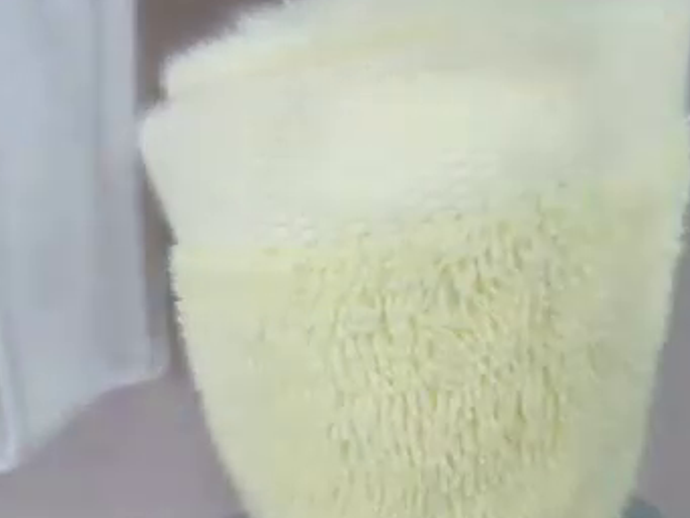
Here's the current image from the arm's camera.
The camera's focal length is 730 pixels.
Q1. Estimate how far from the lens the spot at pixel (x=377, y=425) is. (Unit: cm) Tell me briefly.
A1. The distance from the camera to the spot at pixel (x=377, y=425) is 9.1 cm.

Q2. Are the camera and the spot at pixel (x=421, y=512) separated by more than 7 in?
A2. no

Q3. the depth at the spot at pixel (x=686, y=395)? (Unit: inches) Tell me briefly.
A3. From where the picture was taken, the spot at pixel (x=686, y=395) is about 13.6 in away.

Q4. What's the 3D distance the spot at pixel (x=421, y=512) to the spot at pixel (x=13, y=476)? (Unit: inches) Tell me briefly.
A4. From the spot at pixel (x=421, y=512) to the spot at pixel (x=13, y=476) it is 20.2 in.

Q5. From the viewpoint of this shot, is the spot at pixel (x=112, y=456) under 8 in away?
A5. no

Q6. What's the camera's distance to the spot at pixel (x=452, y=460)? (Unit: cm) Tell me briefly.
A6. From where the picture was taken, the spot at pixel (x=452, y=460) is about 9.1 cm away.

